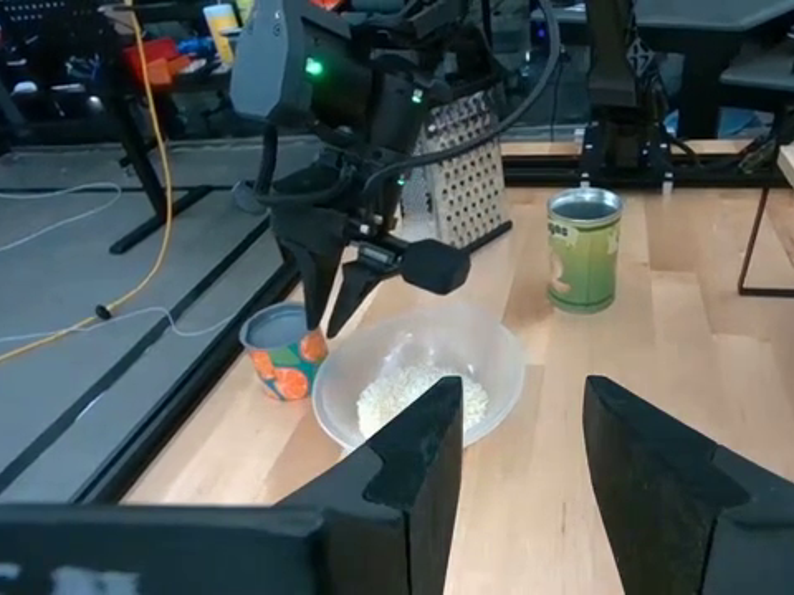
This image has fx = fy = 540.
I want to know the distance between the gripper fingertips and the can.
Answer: 14.9 inches
